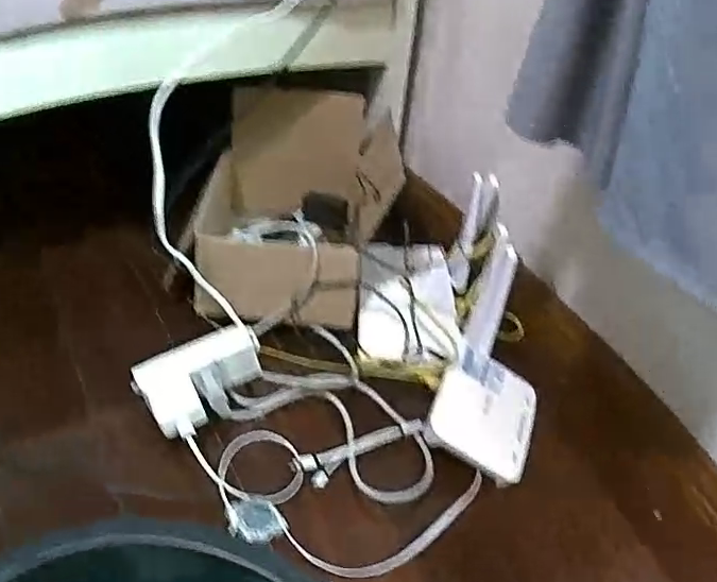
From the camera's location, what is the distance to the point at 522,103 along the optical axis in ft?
1.801

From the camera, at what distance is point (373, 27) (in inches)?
34.52

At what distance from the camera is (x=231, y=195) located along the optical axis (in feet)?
3.128

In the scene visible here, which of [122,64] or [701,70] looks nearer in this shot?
[701,70]

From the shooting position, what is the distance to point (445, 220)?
967mm

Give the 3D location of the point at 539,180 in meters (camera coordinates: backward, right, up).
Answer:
(-0.799, 0.230, 0.145)

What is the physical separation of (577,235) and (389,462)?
0.358m

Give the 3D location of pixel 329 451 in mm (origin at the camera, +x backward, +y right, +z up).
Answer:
(-649, -28, -163)

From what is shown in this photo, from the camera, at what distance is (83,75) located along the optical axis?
69.9 centimetres

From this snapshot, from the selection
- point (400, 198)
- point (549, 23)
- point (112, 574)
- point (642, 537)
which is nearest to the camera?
point (112, 574)

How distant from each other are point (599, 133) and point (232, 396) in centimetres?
45.8

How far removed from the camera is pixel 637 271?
0.691 meters

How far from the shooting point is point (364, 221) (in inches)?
31.56

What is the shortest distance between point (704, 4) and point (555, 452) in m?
0.498

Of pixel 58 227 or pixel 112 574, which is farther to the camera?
pixel 58 227

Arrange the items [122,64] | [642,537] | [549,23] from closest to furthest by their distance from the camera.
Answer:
[549,23], [642,537], [122,64]

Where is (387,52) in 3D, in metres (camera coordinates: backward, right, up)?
(-0.917, 0.053, 0.351)

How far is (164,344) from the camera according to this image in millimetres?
755

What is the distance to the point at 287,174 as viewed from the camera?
3.141ft

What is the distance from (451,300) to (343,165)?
268 millimetres

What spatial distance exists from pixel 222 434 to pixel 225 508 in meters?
0.090

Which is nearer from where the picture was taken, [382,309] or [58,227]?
[382,309]

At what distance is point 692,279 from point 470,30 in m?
0.537
